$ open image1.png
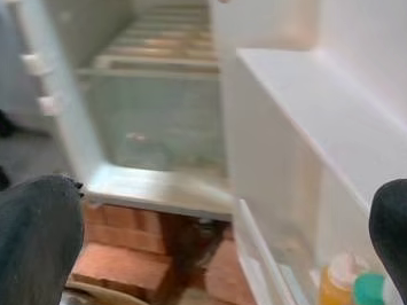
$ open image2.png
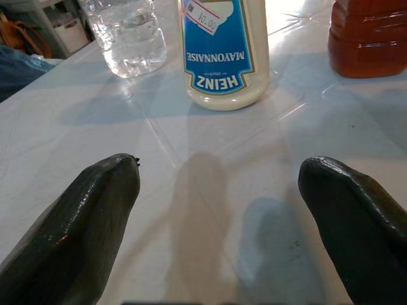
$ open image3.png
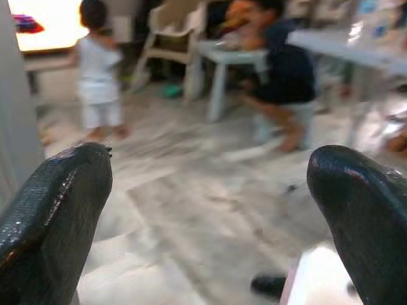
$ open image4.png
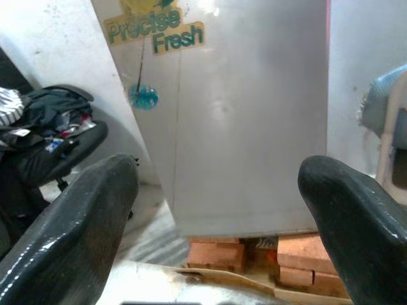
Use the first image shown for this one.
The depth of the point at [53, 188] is 9 centimeters.
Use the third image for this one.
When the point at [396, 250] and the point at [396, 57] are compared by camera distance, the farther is the point at [396, 57].
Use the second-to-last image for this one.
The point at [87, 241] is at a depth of 8 centimeters.
